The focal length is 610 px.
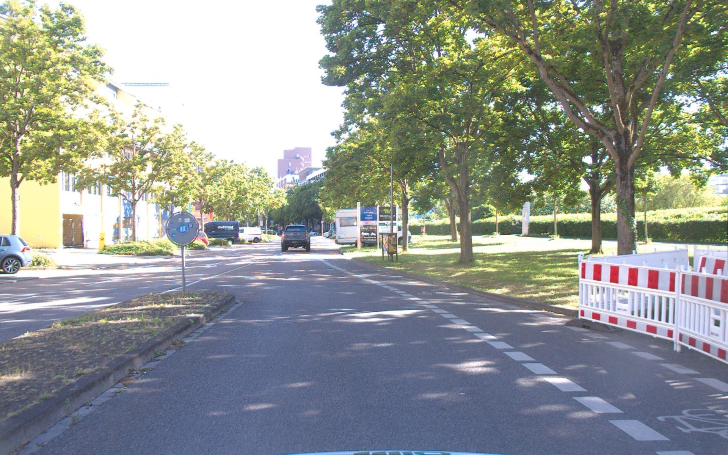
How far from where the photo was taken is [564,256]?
99.2 feet

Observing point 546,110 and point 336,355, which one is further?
point 546,110

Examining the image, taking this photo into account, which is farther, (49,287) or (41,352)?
(49,287)

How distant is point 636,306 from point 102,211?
50.6 metres

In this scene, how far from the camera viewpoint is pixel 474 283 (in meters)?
17.0

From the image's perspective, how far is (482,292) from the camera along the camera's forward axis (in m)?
14.9

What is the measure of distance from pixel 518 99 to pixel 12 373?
2715cm

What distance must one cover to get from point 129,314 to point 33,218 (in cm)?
4061

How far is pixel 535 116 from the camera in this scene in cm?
3529

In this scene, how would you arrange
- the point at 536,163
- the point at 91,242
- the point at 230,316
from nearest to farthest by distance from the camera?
1. the point at 230,316
2. the point at 536,163
3. the point at 91,242

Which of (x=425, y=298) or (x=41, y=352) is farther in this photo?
(x=425, y=298)

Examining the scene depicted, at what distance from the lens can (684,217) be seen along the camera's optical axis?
4712 centimetres

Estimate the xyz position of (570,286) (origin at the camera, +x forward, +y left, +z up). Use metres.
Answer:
(14.87, -4.87, -1.45)

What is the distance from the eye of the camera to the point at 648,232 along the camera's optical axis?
140 feet

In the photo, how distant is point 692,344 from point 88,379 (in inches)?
277

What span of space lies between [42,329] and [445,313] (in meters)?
6.77

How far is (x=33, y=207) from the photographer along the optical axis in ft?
147

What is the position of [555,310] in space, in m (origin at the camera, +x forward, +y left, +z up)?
(12.08, -3.66, -1.63)

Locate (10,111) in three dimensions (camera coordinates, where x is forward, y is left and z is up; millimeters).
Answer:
(24812, 14592, 4328)

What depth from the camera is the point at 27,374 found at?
5.68 meters

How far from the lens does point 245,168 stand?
74.0 metres

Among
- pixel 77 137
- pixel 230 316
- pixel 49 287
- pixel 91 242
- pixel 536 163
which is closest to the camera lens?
pixel 230 316

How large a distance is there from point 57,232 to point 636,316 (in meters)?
43.6
